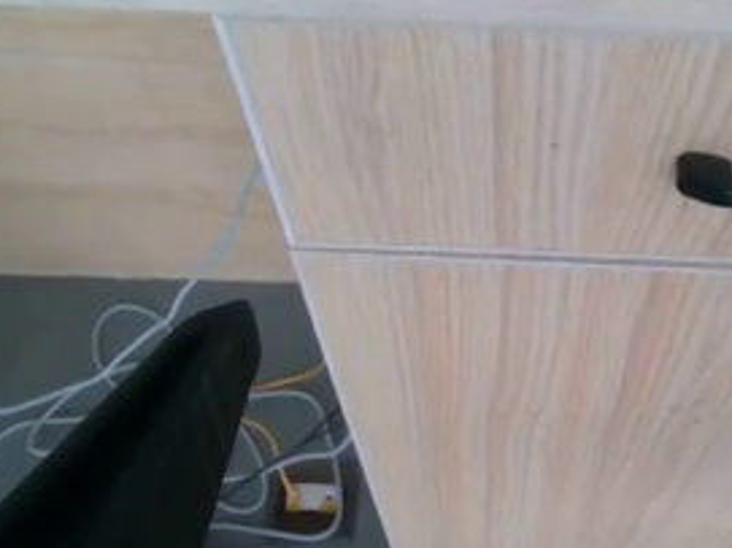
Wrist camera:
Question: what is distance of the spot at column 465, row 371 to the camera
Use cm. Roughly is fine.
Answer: 49 centimeters

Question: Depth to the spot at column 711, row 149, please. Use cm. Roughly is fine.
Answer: 33 centimeters

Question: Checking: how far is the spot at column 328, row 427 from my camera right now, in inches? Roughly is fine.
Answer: 45 inches

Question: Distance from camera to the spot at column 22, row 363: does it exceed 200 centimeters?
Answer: no

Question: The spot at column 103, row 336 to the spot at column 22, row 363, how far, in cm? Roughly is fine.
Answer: 10 centimeters

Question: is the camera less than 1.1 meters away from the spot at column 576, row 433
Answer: yes

